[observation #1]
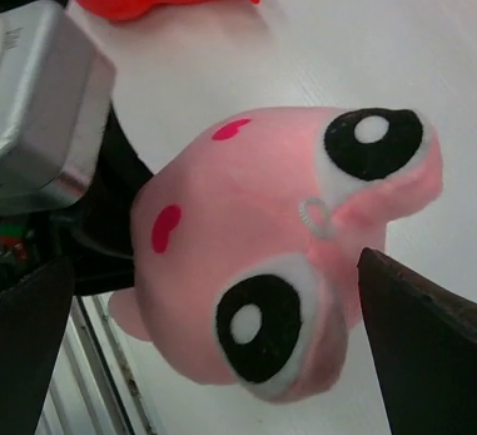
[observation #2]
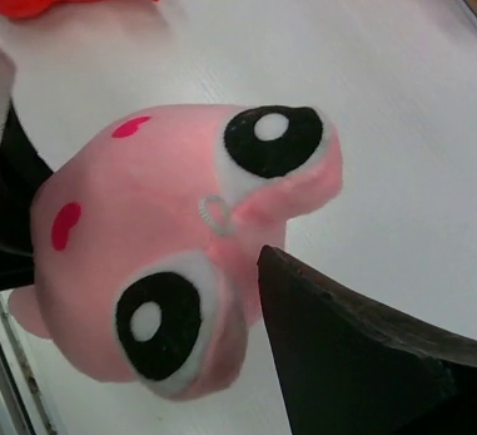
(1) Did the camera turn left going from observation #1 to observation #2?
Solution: No.
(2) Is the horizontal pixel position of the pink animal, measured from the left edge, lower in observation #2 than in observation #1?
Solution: Yes.
